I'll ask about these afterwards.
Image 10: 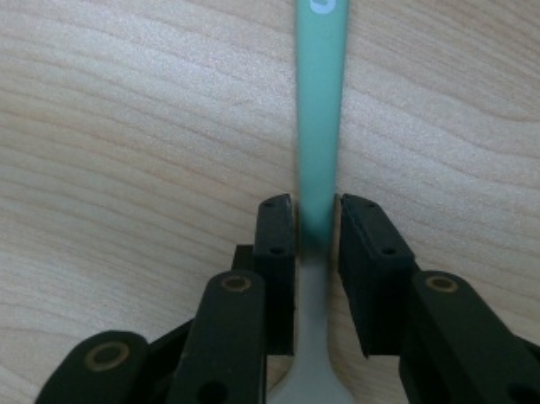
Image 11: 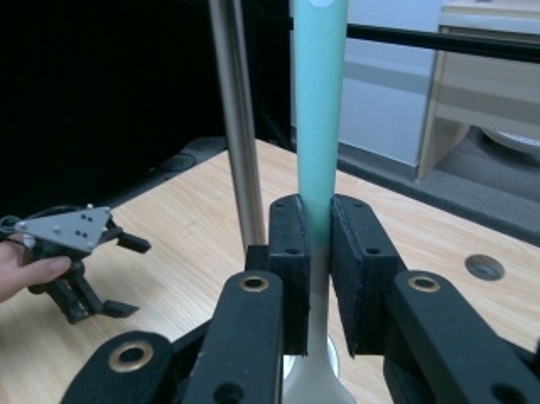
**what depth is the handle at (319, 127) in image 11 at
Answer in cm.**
8.6 cm

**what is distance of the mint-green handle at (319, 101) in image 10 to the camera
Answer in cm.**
8.6 cm

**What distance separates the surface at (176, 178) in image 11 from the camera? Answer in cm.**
74.6 cm

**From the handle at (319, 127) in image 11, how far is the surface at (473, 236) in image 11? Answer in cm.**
54.5 cm

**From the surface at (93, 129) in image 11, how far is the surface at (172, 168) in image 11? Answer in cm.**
41.9 cm

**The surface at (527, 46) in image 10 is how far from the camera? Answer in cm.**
10.3 cm

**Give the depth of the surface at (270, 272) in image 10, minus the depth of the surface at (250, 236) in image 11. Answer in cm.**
-21.5 cm

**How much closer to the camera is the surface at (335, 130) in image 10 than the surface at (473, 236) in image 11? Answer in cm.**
44.5 cm

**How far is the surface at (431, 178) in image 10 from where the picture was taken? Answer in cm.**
10.9 cm

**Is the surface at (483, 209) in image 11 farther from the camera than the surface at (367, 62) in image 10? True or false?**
true

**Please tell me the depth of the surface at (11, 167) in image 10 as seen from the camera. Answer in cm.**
11.7 cm

